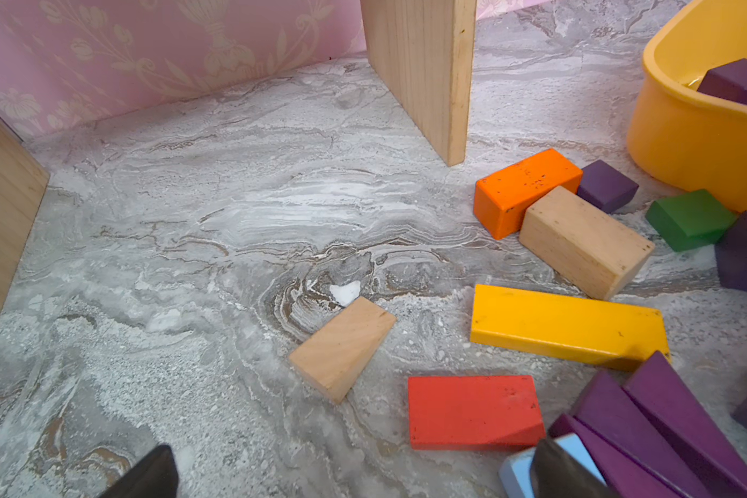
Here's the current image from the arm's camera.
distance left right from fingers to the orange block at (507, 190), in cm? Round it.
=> About 10 cm right.
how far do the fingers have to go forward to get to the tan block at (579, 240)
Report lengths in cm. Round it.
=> That'd be 12 cm.
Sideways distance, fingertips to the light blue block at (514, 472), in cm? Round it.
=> It comes to 6 cm right.
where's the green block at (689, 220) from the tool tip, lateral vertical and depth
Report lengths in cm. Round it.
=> Go 19 cm right, 1 cm up and 13 cm forward.
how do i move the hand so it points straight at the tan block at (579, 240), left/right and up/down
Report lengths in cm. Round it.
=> 12 cm right and 0 cm up to line up with the tan block at (579, 240).
